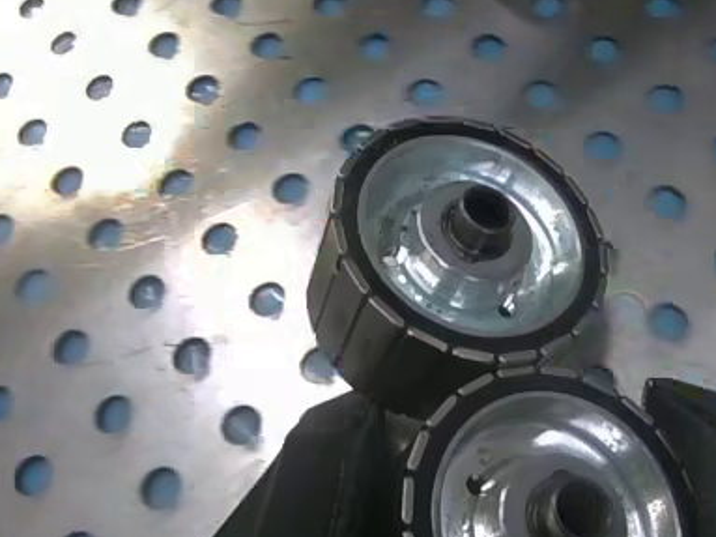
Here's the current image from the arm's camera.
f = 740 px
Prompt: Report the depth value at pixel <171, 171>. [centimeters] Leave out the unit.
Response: 13.6

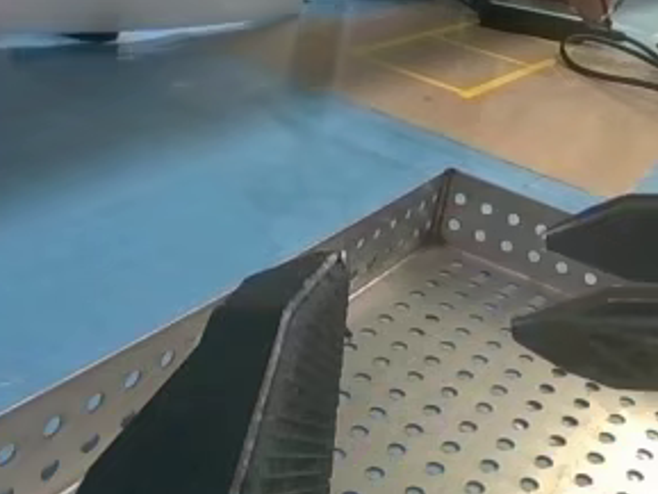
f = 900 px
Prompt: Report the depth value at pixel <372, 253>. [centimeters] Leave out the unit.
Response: 39.0

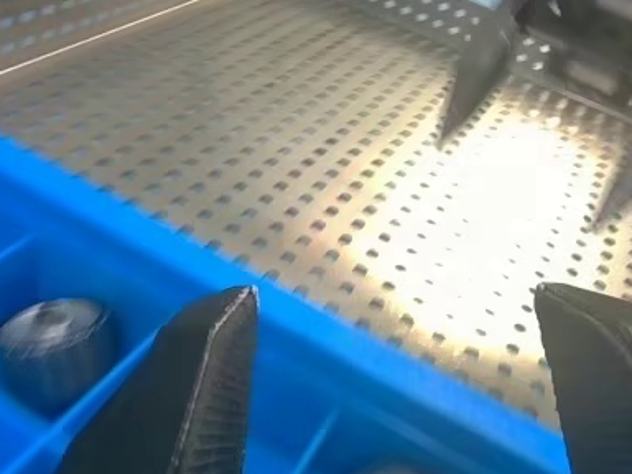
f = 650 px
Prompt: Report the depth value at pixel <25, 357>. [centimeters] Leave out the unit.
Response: 18.3

